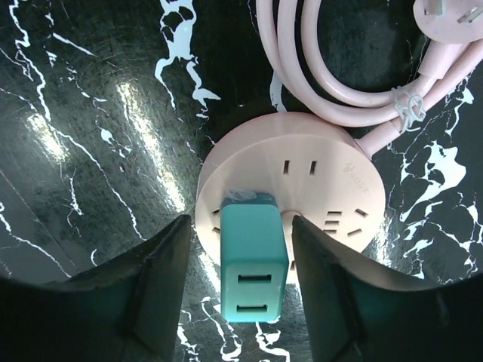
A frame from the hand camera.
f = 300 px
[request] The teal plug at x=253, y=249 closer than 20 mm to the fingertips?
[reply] no
